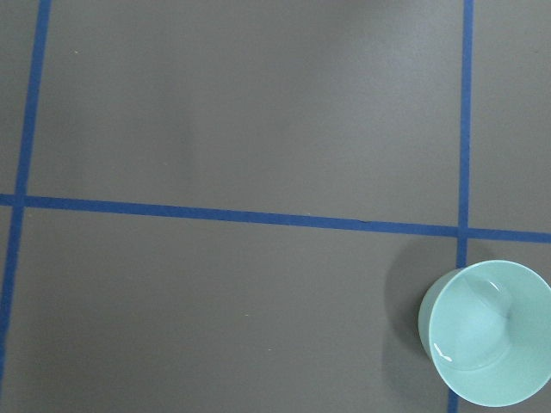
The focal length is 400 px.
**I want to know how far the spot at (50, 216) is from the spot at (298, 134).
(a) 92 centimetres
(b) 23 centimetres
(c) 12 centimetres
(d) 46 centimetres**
b

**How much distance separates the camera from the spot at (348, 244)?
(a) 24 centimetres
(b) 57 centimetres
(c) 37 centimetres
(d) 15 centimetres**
c

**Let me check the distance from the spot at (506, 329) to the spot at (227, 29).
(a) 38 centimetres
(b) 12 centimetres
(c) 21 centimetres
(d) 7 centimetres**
a

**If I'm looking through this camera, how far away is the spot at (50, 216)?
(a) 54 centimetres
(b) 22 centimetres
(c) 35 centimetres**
c

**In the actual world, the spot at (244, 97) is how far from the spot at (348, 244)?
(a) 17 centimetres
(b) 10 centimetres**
a

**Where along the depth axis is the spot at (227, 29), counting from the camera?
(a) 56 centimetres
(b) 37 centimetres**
b

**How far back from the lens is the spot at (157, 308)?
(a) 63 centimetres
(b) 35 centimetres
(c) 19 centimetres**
b

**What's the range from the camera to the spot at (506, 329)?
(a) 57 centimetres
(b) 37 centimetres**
b

